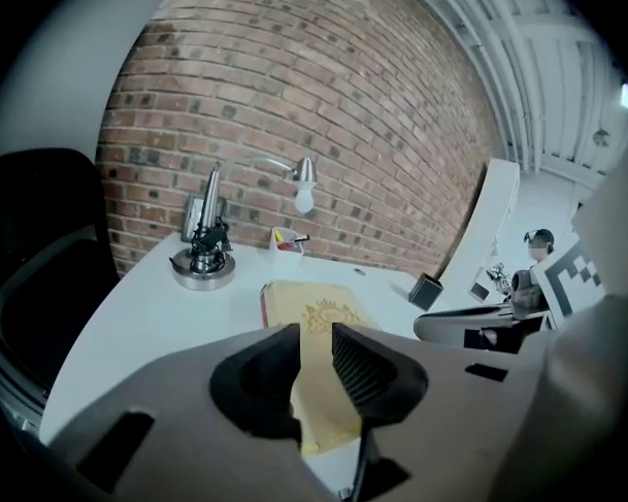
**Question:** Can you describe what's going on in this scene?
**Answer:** A gripper with black fingers is poised over a white desk, where a pale yellow book-like item with an ornate gold emblem lies. A silver desk lamp and a cup of pens stand near a brick wall, with a black chair off to the left. Someone in a dark cap is visible in the background on the right.

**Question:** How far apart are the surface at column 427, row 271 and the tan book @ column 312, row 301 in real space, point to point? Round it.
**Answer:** 127 centimeters

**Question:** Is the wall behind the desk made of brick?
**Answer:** Yes, it's a reddish brick wall.

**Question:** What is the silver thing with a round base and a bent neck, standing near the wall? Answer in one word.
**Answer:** Lamp

